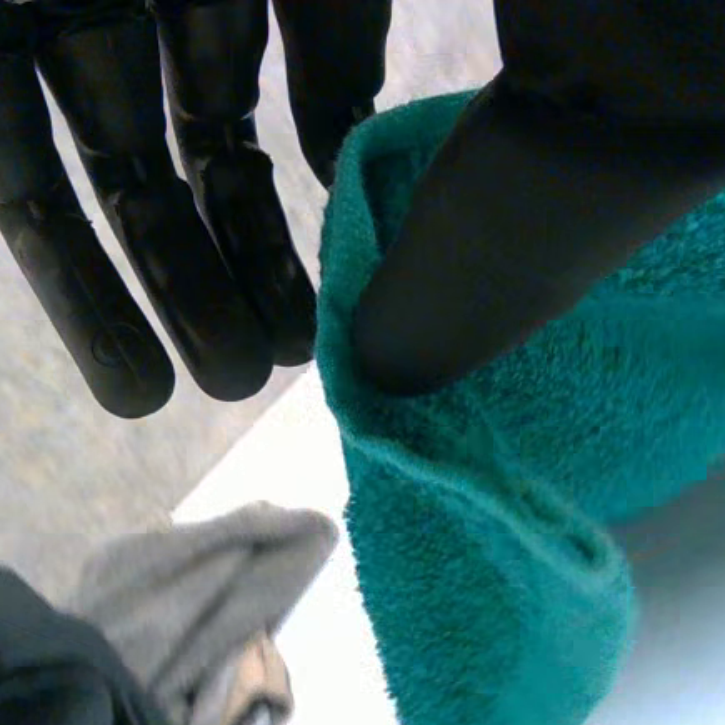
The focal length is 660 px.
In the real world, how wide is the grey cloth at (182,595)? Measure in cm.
Around 14.2 centimeters
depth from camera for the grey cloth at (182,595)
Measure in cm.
Around 42.6 centimeters
